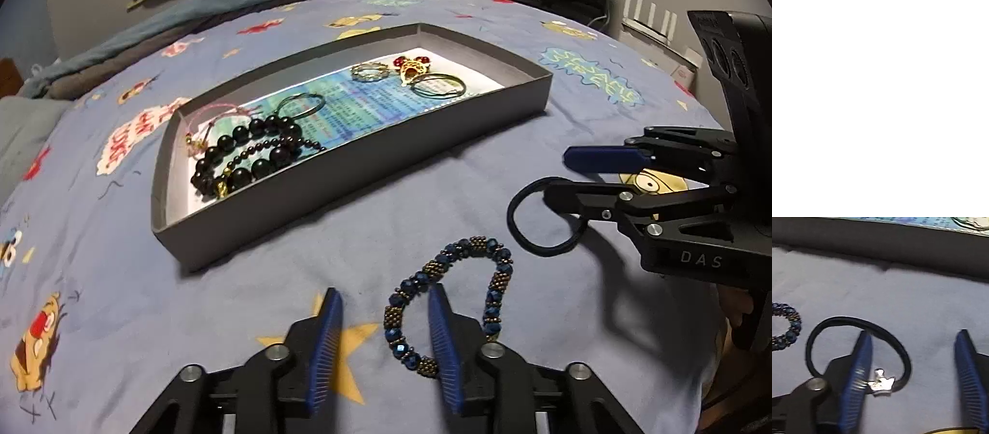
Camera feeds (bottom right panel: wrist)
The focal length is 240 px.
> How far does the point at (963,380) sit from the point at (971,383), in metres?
0.013
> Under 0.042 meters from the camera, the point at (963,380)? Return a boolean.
false
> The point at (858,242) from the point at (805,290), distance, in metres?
0.051
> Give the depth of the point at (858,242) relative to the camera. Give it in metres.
0.165
